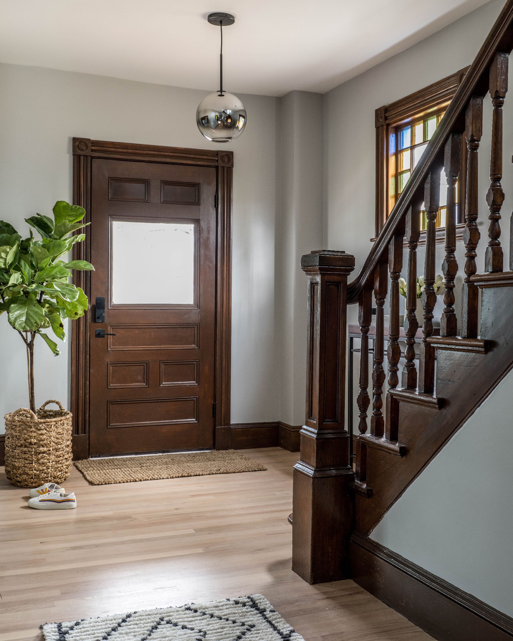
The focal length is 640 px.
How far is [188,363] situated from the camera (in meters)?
4.92

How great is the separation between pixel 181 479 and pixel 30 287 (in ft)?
5.01

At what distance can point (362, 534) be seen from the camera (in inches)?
98.4

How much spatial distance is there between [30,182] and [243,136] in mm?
1643

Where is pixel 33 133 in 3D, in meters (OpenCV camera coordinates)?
(-1.53, -1.29, 4.43)

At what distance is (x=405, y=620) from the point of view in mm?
2221

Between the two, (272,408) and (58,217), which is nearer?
(58,217)

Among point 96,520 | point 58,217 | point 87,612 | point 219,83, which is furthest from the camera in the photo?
point 219,83

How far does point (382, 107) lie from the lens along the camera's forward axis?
4.27m

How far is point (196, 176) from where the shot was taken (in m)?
4.89

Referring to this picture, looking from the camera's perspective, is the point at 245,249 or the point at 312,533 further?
the point at 245,249

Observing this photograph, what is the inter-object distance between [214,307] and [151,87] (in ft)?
5.54

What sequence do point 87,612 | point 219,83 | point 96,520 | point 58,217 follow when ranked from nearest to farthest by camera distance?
point 87,612, point 96,520, point 58,217, point 219,83

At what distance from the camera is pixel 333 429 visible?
256 centimetres

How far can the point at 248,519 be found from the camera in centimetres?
335

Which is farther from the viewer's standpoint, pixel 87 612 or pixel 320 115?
pixel 320 115

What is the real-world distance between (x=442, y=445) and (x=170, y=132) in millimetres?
3476

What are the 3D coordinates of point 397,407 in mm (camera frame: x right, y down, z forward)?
(518, 319, 2375)

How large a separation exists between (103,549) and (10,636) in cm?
82

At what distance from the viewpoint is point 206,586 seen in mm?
2502

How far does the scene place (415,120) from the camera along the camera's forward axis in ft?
13.4

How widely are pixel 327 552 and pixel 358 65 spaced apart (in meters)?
3.25

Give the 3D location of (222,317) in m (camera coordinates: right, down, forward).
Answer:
(-0.26, -0.02, 4.97)
